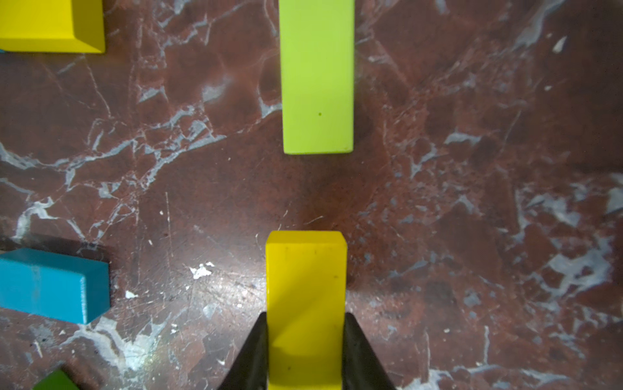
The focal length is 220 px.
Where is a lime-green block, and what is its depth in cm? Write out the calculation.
Position in the image: (317, 77)
Edge pixels: (281, 77), (353, 77)
Apparent size = 353 - 281 = 72 px
True size ~ 3.0 cm
Depth = focal length * true size / apparent size = 220 * 3.0 / 72 = 9.2 cm
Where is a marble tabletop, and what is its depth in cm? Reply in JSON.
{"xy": [472, 202], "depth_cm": 10.3}
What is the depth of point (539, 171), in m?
0.10
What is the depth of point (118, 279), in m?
0.13
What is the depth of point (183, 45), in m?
0.11
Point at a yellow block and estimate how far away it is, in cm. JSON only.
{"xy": [305, 280], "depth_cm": 8.2}
